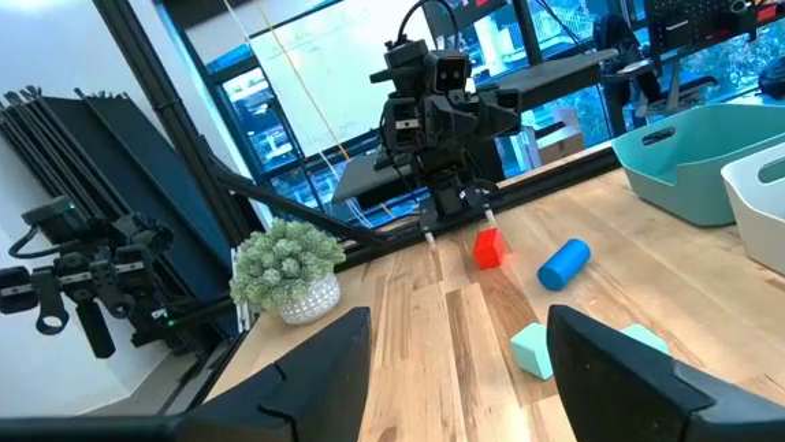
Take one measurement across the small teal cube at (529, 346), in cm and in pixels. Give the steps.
Actual span ≈ 3.8 cm
Edge pixels: (527, 326), (534, 374)
Span in pixels = √((534 - 527)² + (374 - 326)²) = 49 px
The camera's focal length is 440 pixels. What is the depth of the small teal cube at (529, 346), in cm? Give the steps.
Distance from the camera = focal length · actual span / span in pixels = 440 · 3.8 / 49 = 34.1 cm
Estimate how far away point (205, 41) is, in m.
3.120
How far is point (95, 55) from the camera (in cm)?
252.3
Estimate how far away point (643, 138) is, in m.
0.597
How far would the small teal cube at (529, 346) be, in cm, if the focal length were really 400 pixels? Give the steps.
Distance from the camera = focal length · actual span / span in pixels = 400 · 3.8 / 49 = 31.0 cm
